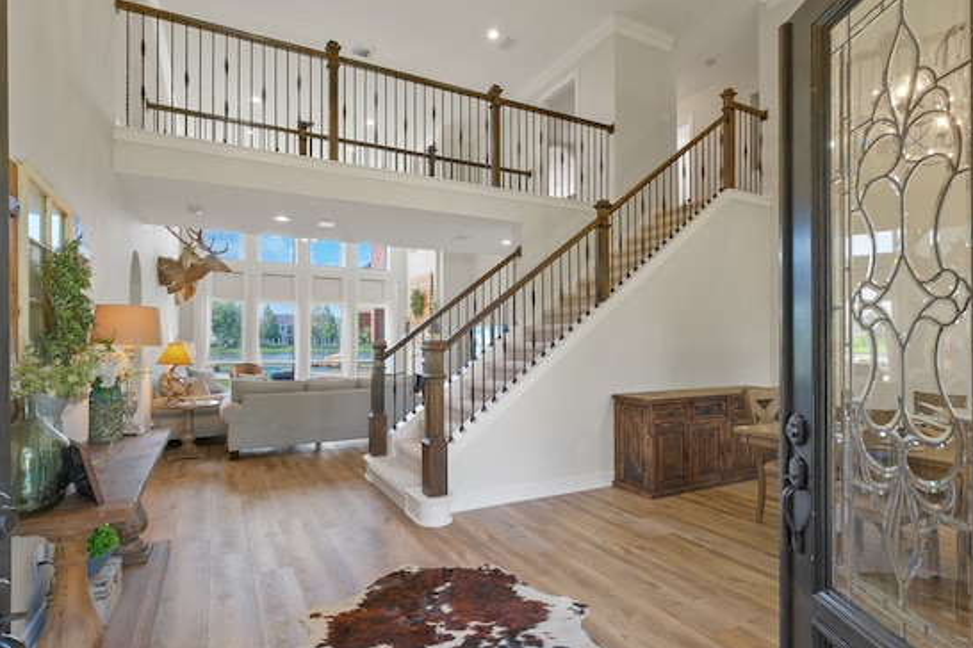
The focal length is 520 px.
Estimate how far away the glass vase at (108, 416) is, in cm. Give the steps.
Endpoints: (98, 381), (97, 444)
Physical size ≈ 34.0 cm
Size in pixels = √((98 - 97)² + (444 - 381)²) = 63 px
Distance = focal length × physical size / size in pixels = 520 × 34.0 / 63 = 280.6 cm
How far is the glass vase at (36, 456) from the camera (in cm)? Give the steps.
Endpoints: (29, 397), (28, 514)
Physical size ≈ 38.8 cm
Size in pixels = √((29 - 28)² + (514 - 397)²) = 117 px
Distance = focal length × physical size / size in pixels = 520 × 38.8 / 117 = 172.4 cm
